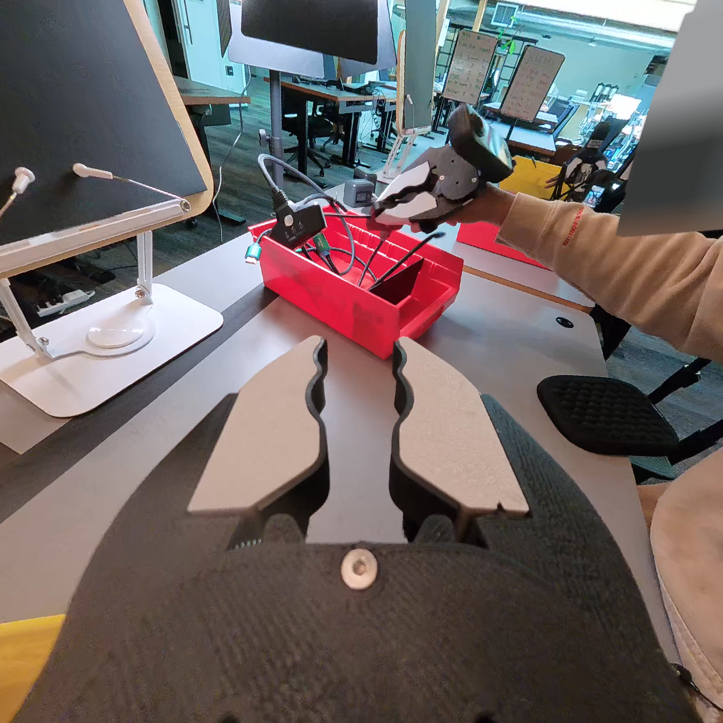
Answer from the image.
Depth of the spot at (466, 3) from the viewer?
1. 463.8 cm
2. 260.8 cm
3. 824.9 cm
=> 1
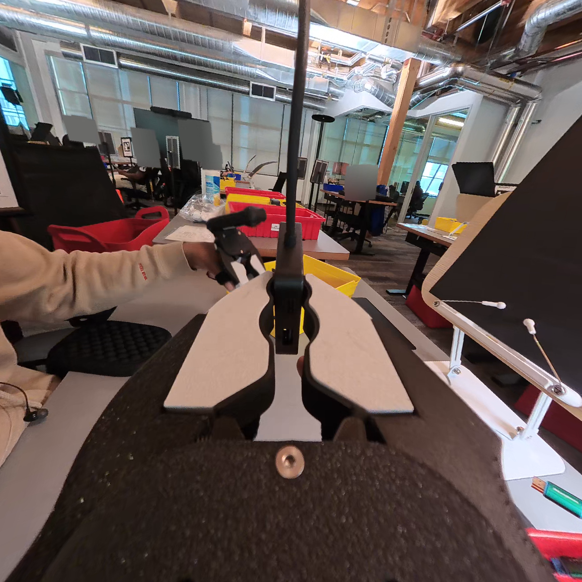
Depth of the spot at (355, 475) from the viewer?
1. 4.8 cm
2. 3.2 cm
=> 1
